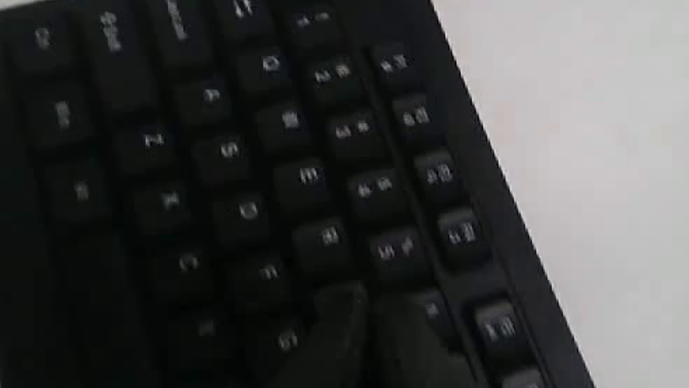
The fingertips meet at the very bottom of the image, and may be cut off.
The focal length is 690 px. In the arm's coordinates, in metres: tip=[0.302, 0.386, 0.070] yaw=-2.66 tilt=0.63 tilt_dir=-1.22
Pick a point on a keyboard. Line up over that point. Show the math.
Keyboard: at (213, 142)
Going straight down, the gripper lands at: (328, 377)
Offset right in the picture ≈ -0.035 m
Offset up in the picture ≈ 0.062 m
Picture right, in the arm's axes = (cos(yaw), sin(yaw)) = (cos(-2.66), sin(-2.66)) = (-0.886, -0.463)
Picture up, in the arm's axes = (-sin(yaw), cos(yaw)) = (0.463, -0.886)
Move = offset right * picture right + offset up * picture up = -0.035 * (-0.886, -0.463) + 0.062 * (0.463, -0.886) = (0.060, -0.039) m
Target = tip + move = (0.302, 0.386) + (0.060, -0.039) = (0.362, 0.347) m
Distance to move = sqrt(0.060^2 + (-0.039)^2) = 0.072 m
Lined up before moving (within 0.02 m)? 0.072 >= 0.02, so no
